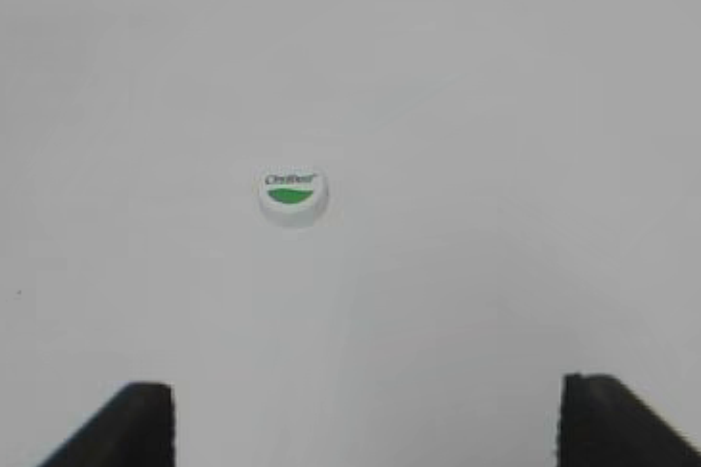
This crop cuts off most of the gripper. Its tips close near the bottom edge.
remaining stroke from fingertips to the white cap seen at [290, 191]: 31.5 cm
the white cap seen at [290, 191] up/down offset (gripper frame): 8.3 cm down
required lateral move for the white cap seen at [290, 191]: left
